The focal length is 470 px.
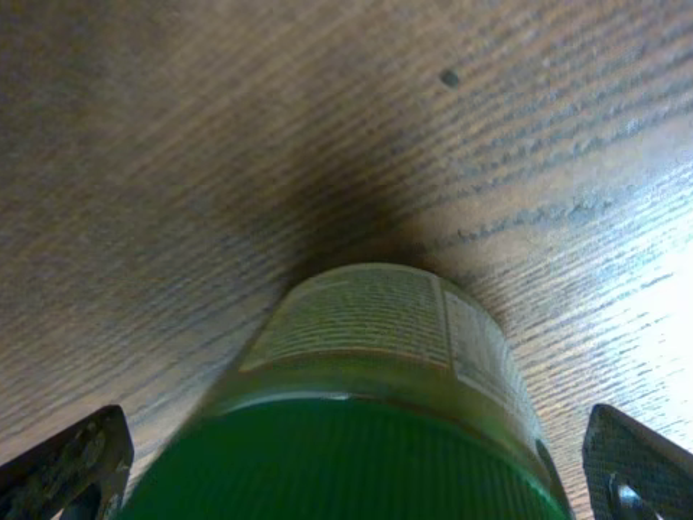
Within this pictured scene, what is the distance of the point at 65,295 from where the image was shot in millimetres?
134

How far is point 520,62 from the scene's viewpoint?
0.100 m

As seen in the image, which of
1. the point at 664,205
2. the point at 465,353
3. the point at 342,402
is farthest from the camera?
the point at 664,205

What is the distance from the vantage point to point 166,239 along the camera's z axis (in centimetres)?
12.4

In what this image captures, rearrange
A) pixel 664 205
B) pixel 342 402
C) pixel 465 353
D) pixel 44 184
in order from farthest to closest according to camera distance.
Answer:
pixel 44 184
pixel 664 205
pixel 465 353
pixel 342 402

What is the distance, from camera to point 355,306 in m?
0.090

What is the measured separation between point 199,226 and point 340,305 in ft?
0.165

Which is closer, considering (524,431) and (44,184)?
(524,431)

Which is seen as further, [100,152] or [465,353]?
[100,152]

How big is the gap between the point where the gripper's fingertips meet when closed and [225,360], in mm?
52

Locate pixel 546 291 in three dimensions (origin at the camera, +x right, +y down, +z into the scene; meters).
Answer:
(0.049, 0.008, 0.113)

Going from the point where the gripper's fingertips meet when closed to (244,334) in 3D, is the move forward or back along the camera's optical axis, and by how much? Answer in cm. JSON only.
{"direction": "forward", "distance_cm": 3.4}

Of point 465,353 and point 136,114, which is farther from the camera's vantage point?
point 136,114

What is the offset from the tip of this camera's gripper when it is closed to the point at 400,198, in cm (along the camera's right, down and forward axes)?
(1.0, -4.9, 1.7)

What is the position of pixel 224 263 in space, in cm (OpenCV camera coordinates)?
(-3.2, 0.1, 12.4)

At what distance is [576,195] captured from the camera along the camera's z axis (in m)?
0.105

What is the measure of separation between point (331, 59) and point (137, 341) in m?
0.093

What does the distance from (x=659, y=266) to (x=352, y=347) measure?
0.265 feet

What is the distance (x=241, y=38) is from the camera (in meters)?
0.107

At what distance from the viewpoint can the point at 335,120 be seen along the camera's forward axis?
109mm

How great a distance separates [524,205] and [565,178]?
0.035 ft

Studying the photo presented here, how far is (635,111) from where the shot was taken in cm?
9.9

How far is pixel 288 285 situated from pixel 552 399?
0.075 m

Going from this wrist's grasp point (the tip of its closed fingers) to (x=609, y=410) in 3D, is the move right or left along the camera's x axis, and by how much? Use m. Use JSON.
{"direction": "right", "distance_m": 0.047}

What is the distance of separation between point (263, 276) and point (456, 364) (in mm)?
63

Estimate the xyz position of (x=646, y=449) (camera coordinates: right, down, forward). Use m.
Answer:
(0.048, 0.031, 0.074)

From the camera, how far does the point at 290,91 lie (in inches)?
4.29
